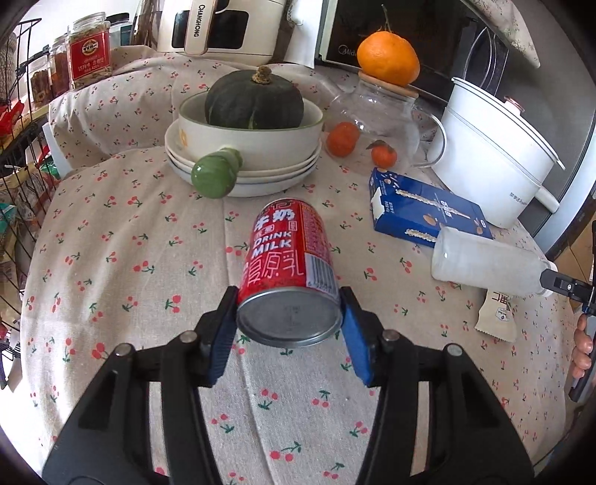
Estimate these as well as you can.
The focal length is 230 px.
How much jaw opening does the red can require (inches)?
1.7 inches

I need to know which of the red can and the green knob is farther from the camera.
the green knob

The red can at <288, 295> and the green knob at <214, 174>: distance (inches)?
3.6 inches

